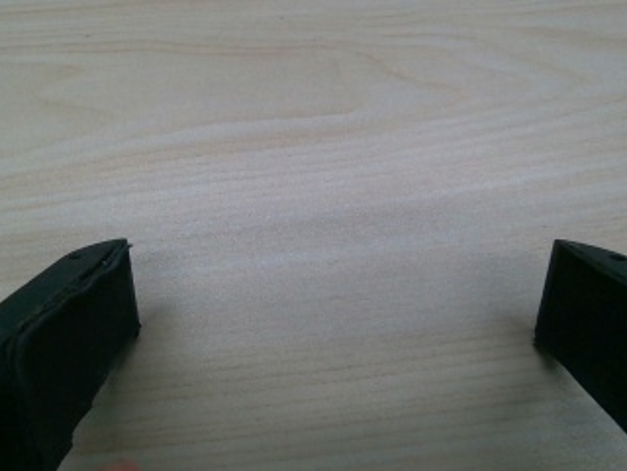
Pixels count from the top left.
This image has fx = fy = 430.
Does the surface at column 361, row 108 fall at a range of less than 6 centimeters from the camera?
No
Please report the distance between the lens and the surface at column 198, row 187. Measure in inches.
About 4.6 inches
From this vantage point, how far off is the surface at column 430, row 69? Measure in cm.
About 13.7 centimeters
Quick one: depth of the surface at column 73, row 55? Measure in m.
About 0.137 meters
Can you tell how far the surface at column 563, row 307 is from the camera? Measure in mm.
About 81 millimeters
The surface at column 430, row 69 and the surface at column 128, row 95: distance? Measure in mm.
About 95 millimeters
